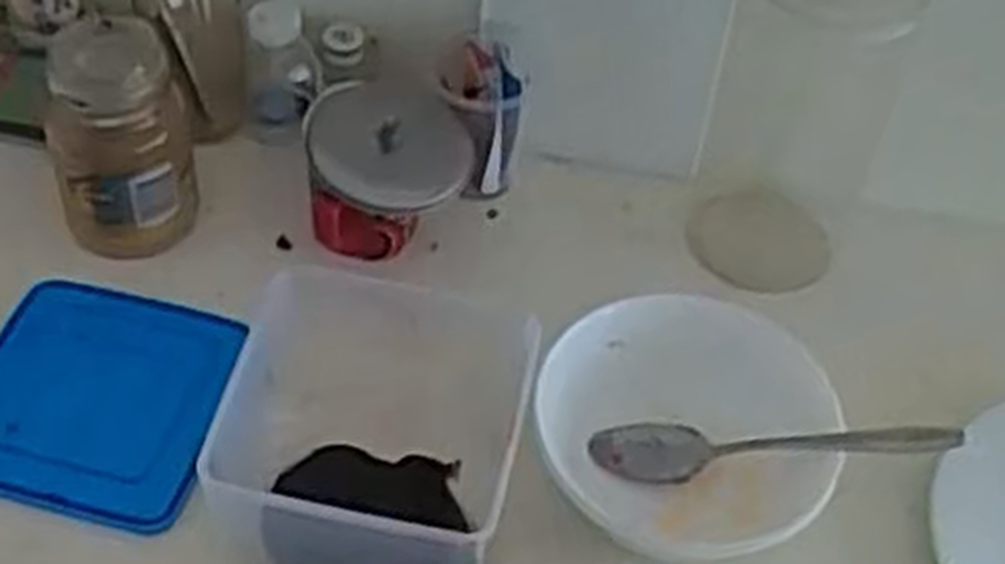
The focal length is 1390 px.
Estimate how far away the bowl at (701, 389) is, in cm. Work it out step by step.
Endpoints: (534, 422), (848, 422)
Actual size ≈ 15.6 cm
Size in the image = 848 - 534 = 314 px
Distance from the camera = focal length * actual size / size in the image = 1390 * 15.6 / 314 = 69.1 cm
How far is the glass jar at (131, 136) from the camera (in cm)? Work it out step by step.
Endpoints: (110, 15), (130, 260)
Actual size ≈ 13.9 cm
Size in the image = sqrt((130 - 110)^2 + (260 - 15)^2) = 246 px
Distance from the camera = focal length * actual size / size in the image = 1390 * 13.9 / 246 = 78.5 cm
